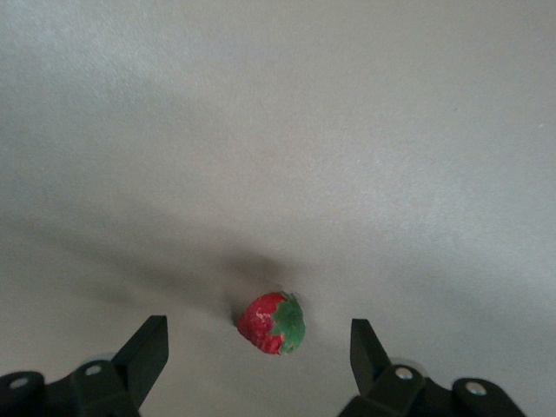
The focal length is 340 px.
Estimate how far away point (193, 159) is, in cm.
17.2
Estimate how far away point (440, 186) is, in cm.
18.7
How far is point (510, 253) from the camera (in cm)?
19.9
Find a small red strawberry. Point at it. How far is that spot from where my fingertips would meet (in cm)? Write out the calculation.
Where the fingertips would meet: at (259, 339), depth ≈ 16.4 cm
Small red strawberry: at (271, 323), depth ≈ 16.5 cm
Forward = object depth - fingertip depth = 16.5 - 16.4 = 0.1 cm
Right of the fingertips ≈ 0.6 cm
Down from the fingertips ≈ -0.8 cm
Straight-line distance = sqrt(forward^2 + right^2 + down^2) = sqrt(0.1^2 + 0.6^2 + (-0.8)^2) = 1.0 cm
